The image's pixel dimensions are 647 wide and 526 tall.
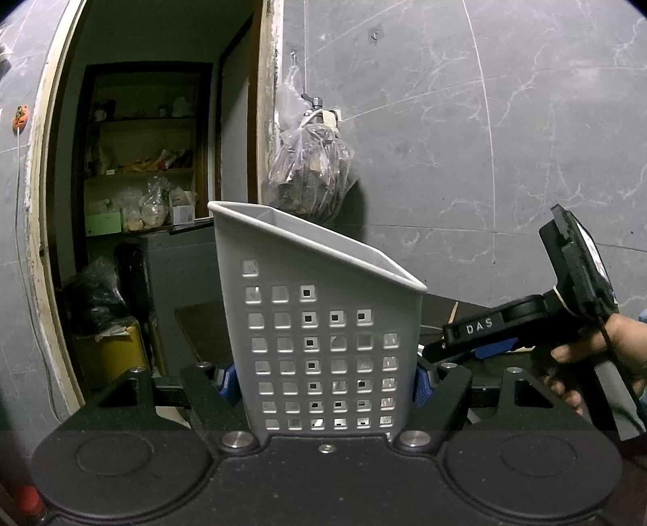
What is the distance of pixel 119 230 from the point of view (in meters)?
1.519

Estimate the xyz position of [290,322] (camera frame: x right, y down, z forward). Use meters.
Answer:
(-0.012, 0.014, 0.102)

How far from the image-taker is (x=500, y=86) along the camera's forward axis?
1.323 ft

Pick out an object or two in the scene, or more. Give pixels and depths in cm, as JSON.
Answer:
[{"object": "plastic bag", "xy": [311, 174], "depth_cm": 62.8}, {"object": "white perforated utensil basket", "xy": [324, 323], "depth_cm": 10.3}]

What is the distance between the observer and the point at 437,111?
20.87 inches

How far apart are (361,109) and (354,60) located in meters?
0.167

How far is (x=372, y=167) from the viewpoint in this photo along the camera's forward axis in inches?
27.95

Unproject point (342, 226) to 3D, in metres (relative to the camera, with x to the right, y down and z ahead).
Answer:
(0.043, -0.151, 0.836)

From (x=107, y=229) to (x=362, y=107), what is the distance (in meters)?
1.630

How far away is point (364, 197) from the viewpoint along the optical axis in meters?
0.749

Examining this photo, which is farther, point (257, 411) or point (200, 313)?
point (200, 313)

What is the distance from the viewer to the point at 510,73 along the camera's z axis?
14.86 inches

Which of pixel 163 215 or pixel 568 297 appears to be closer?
pixel 568 297

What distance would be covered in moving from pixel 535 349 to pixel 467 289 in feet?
1.216

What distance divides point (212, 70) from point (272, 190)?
1795 mm

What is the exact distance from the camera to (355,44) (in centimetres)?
65.8

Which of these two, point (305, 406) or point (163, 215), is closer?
point (305, 406)

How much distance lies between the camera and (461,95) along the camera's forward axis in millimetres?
475
